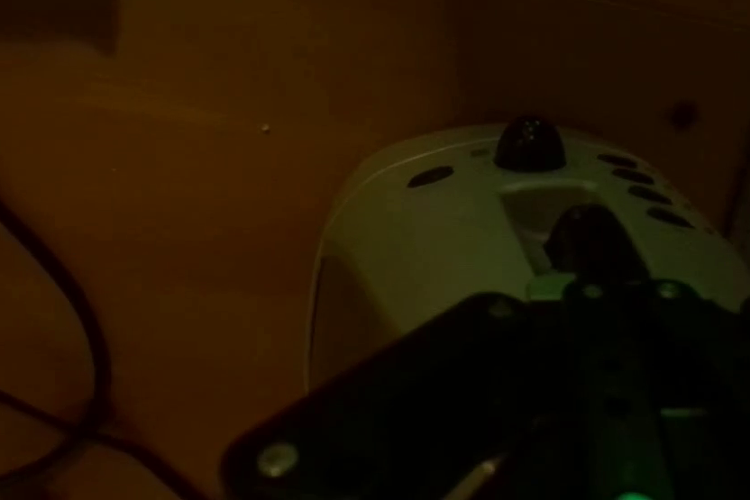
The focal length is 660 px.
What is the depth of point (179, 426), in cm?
32.7
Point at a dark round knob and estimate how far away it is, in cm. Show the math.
Position in the image: (531, 146)
Edges: (498, 144), (562, 144)
Apparent span = 562 - 498 = 64 px
Real span ≈ 2.4 cm
Distance from the camera = focal length × real span / apparent span = 660 × 2.4 / 64 = 24.8 cm
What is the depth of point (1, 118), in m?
0.265
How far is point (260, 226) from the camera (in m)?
0.300
